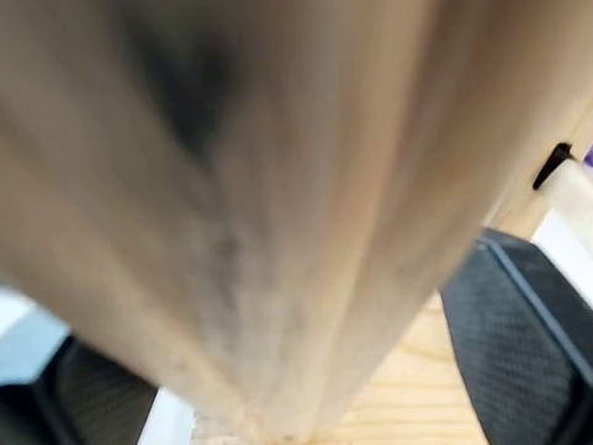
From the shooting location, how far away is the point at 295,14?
54mm

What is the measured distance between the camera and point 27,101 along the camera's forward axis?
55 mm

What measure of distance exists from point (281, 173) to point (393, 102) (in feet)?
0.074

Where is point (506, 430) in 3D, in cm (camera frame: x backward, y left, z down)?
(-6.5, -3.7, 3.6)

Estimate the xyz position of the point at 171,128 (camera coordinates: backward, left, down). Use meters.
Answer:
(-0.057, 0.019, -0.014)

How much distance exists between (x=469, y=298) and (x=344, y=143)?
42mm

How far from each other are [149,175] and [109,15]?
24mm

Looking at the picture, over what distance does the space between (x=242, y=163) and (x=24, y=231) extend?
3.4cm

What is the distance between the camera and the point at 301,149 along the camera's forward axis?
0.059m

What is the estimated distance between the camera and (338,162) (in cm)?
6.2

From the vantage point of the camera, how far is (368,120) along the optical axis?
0.061m

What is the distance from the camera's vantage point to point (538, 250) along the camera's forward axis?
0.070 meters

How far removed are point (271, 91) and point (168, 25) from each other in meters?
0.018

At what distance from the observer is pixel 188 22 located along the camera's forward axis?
0.180ft

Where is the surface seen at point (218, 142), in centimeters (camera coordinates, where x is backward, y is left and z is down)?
(-5.8, 1.2, -1.2)

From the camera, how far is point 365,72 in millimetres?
59

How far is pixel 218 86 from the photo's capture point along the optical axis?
0.185 ft

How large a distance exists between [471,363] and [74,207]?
0.253 ft
